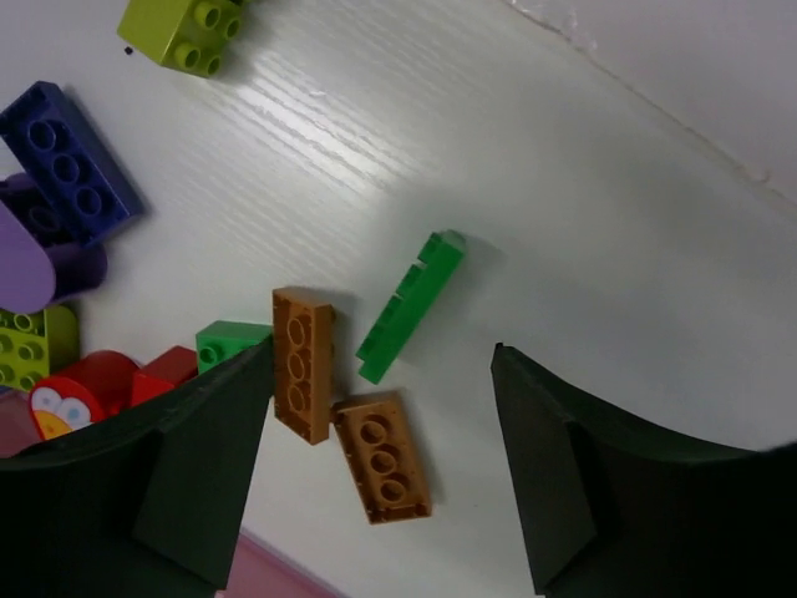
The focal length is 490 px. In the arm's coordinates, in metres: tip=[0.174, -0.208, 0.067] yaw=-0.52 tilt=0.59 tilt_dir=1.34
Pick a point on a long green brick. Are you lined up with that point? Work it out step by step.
Long green brick: pixel (411, 305)
Where the gripper would land: (403, 318)
Error right in the picture ≈ 0.004 m
Error up in the picture ≈ 0.006 m
Picture right, in the arm's axes = (cos(yaw), sin(yaw)) = (cos(-0.52), sin(-0.52)) = (0.868, -0.497)
Picture up, in the arm's axes = (-sin(yaw), cos(yaw)) = (0.497, 0.868)
Move = error right × picture right + error up × picture up = 0.004 × (0.868, -0.497) + 0.006 × (0.497, 0.868) = (0.006, 0.003) m
New position = tip + move = (0.174, -0.208) + (0.006, 0.003) = (0.180, -0.205) m
Distance to move = √(0.006² + 0.003²) = 0.007 m
Lined up (within 0.02 m)? 0.007 < 0.02, so yes
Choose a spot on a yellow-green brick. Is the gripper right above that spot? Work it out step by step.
Yellow-green brick: pixel (187, 31)
Where the gripper would land: (403, 318)
Error right in the picture ≈ -0.078 m
Error up in the picture ≈ 0.102 m
Picture right, in the arm's axes = (cos(yaw), sin(yaw)) = (cos(-0.52), sin(-0.52)) = (0.868, -0.497)
Picture up, in the arm's axes = (-sin(yaw), cos(yaw)) = (0.497, 0.868)
Move = error right × picture right + error up × picture up = -0.078 × (0.868, -0.497) + 0.102 × (0.497, 0.868) = (-0.017, 0.127) m
New position = tip + move = (0.174, -0.208) + (-0.017, 0.127) = (0.157, -0.081) m
Distance to move = √((-0.017)² + 0.127²) = 0.128 m
Lined up (within 0.02 m)? 0.128 ≥ 0.02, so no
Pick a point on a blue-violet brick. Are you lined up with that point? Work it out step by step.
Blue-violet brick: pixel (69, 162)
Where the gripper would land: (403, 318)
Error right in the picture ≈ -0.152 m
Error up in the picture ≈ 0.057 m
Picture right, in the arm's axes = (cos(yaw), sin(yaw)) = (cos(-0.52), sin(-0.52)) = (0.868, -0.497)
Picture up, in the arm's axes = (-sin(yaw), cos(yaw)) = (0.497, 0.868)
Move = error right × picture right + error up × picture up = -0.152 × (0.868, -0.497) + 0.057 × (0.497, 0.868) = (-0.104, 0.125) m
New position = tip + move = (0.174, -0.208) + (-0.104, 0.125) = (0.070, -0.083) m
Distance to move = √((-0.104)² + 0.125²) = 0.163 m
Lined up (within 0.02 m)? 0.163 ≥ 0.02, so no
